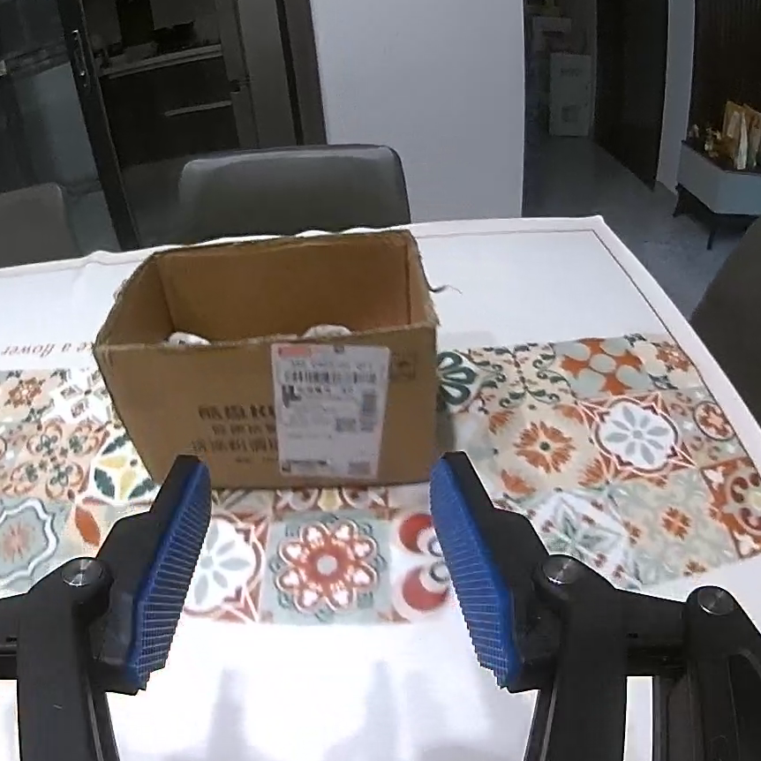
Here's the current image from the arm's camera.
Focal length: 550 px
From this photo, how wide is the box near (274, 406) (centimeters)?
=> Somewhere near 22.7cm.
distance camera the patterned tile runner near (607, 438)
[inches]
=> It's about 16.4in away.
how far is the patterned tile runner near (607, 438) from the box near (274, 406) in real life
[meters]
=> That's roughly 0.288m.
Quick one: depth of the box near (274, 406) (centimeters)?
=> Its depth is about 36.7cm.
